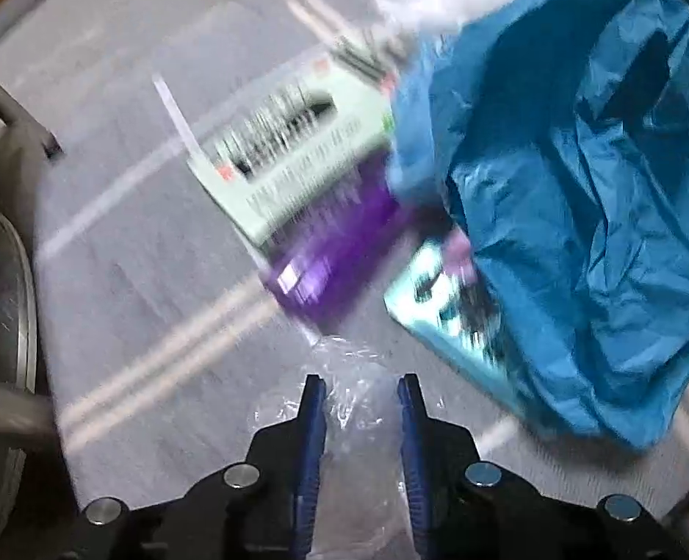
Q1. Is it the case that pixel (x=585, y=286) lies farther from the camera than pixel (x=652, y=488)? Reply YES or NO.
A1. NO.

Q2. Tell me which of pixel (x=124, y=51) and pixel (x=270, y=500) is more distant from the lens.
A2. pixel (x=124, y=51)

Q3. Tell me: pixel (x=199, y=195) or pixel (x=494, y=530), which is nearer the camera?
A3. pixel (x=494, y=530)

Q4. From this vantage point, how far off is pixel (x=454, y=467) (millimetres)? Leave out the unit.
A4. 79

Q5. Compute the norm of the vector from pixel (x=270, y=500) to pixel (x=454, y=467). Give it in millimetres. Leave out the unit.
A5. 35

